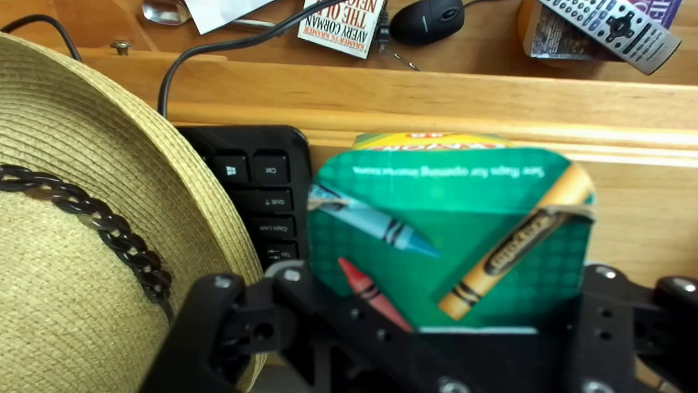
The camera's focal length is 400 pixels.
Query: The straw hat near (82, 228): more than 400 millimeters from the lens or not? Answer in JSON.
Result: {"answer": false}
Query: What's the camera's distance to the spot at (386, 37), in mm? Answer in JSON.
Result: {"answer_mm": 588}
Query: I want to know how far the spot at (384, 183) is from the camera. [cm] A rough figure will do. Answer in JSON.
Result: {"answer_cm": 10}
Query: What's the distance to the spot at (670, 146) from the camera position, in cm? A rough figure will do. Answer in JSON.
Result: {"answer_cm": 24}
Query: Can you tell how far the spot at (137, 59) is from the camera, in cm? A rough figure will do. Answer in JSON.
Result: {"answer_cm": 27}
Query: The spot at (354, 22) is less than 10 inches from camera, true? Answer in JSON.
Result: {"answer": false}
